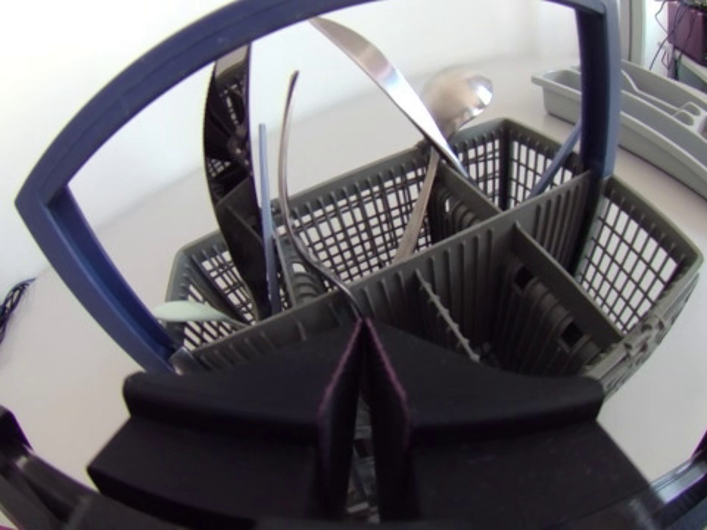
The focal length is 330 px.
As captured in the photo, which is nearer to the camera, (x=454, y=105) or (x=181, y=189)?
(x=454, y=105)

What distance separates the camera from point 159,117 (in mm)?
469

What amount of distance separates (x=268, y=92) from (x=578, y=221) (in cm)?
54.4

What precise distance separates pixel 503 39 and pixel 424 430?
2.843 feet

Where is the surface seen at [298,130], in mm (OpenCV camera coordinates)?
(-98, -233, 542)

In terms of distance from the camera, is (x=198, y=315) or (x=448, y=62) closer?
(x=198, y=315)

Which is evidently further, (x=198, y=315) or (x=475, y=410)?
(x=198, y=315)

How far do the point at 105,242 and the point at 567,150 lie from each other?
649mm

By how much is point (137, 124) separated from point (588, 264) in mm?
643

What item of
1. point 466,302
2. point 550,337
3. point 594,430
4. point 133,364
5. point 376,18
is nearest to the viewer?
point 594,430

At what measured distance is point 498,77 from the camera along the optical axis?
0.528 metres

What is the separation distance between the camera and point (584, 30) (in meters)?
0.082

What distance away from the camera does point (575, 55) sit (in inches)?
27.54

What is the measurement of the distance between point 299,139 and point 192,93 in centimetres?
21.3

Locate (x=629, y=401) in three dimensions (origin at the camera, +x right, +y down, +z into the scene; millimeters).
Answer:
(176, 93, 147)

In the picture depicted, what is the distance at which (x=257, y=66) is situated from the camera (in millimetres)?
487

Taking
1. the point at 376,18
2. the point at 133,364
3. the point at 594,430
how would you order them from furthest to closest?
the point at 376,18 > the point at 133,364 > the point at 594,430

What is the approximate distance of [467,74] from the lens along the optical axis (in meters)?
0.171

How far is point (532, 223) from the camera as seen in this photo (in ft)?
0.448

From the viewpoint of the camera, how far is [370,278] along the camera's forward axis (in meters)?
0.127

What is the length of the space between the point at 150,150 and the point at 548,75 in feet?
2.199

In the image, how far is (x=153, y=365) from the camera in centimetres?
10.6

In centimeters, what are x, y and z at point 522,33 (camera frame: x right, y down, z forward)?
(42.3, -57.4, 60.8)
